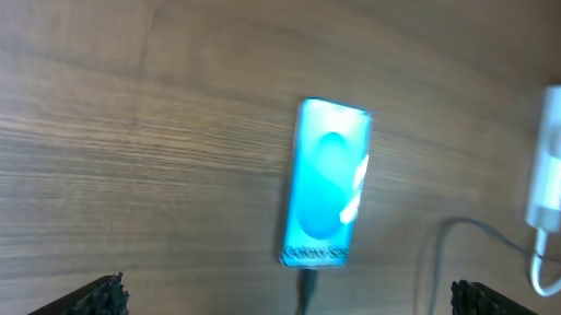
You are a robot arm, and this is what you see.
Query: From end to end, how long is the phone, in centimeters? Answer in JSON.
Result: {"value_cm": 14}
Query: how far away is the phone from the camera in this shot
Answer in centimeters. Answer in JSON.
Result: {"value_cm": 31}
